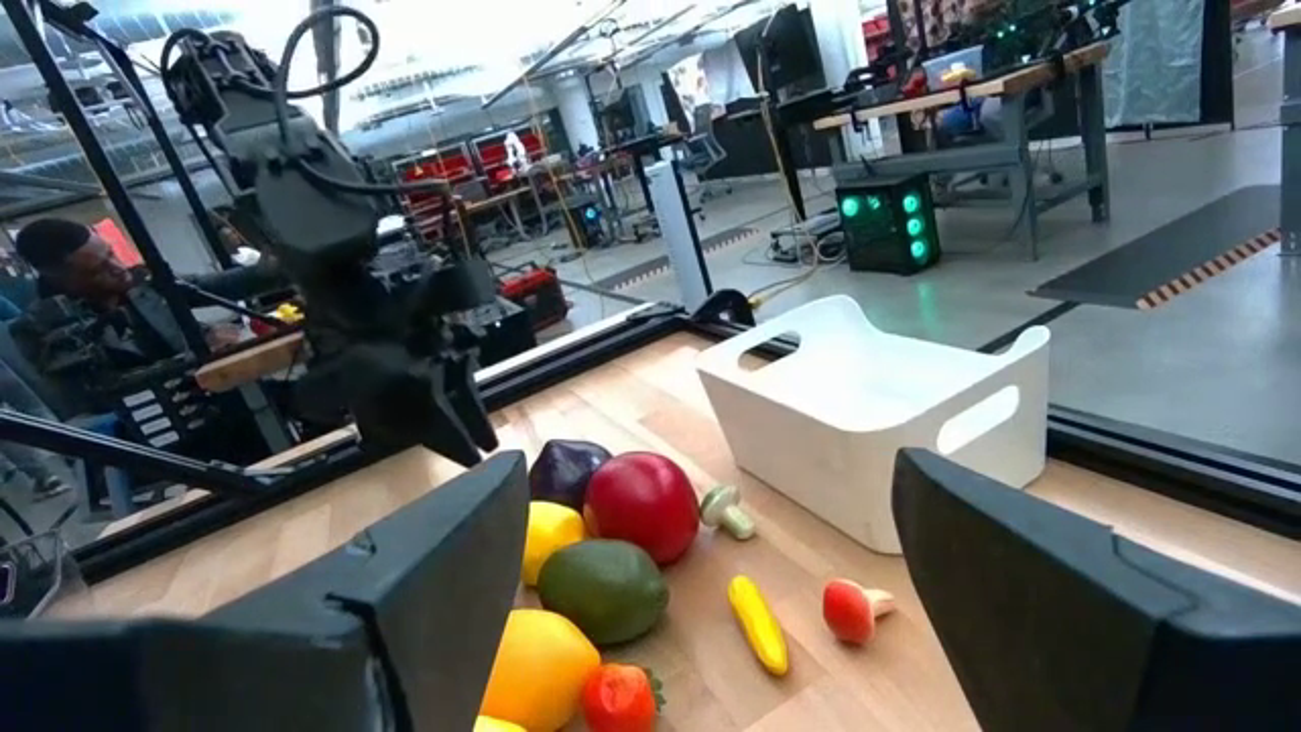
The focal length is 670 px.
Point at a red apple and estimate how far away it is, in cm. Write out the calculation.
Position in the image: (649, 505)
Endpoints: (593, 477), (697, 528)
Apparent size = √((697 - 593)² + (528 - 477)²) = 116 px
True size ≈ 6.8 cm
Distance = focal length × true size / apparent size = 670 × 6.8 / 116 = 39.3 cm
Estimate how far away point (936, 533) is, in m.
0.095
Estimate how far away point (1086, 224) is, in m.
3.450
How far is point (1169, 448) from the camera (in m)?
0.337
